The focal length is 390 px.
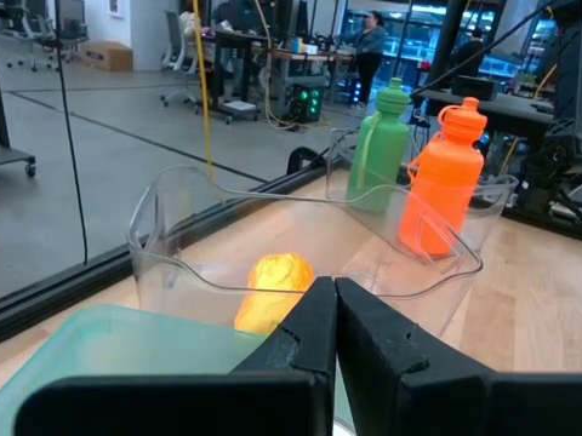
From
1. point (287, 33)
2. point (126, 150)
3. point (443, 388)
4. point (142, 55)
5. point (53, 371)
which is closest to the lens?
point (443, 388)

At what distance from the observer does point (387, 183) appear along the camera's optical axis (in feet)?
1.864

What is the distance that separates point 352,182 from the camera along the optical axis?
23.72 inches

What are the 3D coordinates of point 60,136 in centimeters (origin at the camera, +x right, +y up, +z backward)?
(-183.8, 65.2, -314.1)

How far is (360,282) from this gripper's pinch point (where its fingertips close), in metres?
0.332

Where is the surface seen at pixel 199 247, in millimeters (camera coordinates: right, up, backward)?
(-104, -34, -448)

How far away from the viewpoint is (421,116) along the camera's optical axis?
1181 millimetres

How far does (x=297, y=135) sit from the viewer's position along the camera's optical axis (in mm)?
4067

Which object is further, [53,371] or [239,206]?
[239,206]

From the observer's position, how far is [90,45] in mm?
5302

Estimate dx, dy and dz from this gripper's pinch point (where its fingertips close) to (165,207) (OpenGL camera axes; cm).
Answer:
(-13.4, 3.0, -27.5)

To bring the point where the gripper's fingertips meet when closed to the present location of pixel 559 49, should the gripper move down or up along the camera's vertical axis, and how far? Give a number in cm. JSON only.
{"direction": "up", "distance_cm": 29.3}

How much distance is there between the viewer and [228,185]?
2643 mm

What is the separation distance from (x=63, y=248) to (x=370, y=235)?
5.590 ft

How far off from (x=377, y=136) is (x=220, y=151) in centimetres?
281.1

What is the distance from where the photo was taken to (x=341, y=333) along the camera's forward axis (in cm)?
8.9

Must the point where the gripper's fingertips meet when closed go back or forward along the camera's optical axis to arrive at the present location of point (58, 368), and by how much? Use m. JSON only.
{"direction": "forward", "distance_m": 0.098}

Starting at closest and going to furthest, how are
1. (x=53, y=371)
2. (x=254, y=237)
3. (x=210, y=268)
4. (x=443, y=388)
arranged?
(x=443, y=388) → (x=53, y=371) → (x=210, y=268) → (x=254, y=237)

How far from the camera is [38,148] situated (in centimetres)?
284.2

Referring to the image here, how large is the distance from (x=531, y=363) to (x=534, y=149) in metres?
0.438

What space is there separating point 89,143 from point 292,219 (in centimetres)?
299.2

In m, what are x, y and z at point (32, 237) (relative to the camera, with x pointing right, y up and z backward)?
(-1.214, -0.094, -1.846)

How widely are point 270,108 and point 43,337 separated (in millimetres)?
4363

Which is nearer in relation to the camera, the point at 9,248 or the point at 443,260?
the point at 443,260

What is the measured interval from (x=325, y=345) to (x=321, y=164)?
2.218 feet

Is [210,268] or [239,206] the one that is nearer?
[210,268]

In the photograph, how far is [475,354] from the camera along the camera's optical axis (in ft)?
1.147
